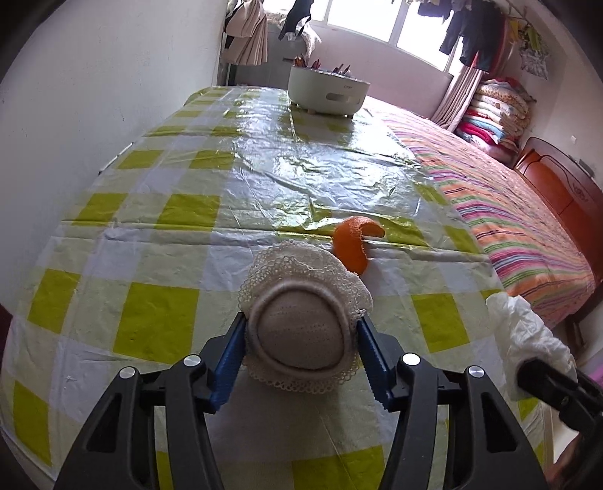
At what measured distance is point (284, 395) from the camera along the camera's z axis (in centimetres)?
11.2

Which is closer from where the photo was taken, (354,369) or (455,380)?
(455,380)

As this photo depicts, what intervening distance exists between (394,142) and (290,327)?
1.796 ft

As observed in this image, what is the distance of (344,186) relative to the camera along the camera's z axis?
0.931ft

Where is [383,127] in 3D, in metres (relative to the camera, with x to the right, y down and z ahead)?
(0.236, -0.342, 0.585)

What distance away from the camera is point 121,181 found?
0.686ft

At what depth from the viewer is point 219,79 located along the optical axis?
3.930 feet

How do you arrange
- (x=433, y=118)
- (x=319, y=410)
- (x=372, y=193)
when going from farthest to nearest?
(x=433, y=118) > (x=372, y=193) > (x=319, y=410)

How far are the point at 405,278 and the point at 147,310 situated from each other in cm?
20.9

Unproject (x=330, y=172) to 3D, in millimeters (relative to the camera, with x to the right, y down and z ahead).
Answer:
(39, -99, 304)

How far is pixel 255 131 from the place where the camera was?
0.365 metres

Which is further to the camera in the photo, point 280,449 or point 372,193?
point 372,193

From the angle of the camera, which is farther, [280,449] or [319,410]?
[319,410]

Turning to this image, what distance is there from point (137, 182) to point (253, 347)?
0.775ft

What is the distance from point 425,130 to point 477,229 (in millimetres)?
663

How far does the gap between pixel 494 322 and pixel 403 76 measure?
9.105 feet

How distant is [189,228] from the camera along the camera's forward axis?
184mm

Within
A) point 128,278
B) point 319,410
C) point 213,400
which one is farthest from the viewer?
point 128,278

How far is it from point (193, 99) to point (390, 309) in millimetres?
734

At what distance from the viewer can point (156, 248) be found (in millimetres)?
161

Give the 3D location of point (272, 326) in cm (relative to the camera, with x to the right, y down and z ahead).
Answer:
(-1.3, 3.7, 10.1)

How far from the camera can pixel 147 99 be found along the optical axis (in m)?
0.502

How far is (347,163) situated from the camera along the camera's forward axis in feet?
1.108
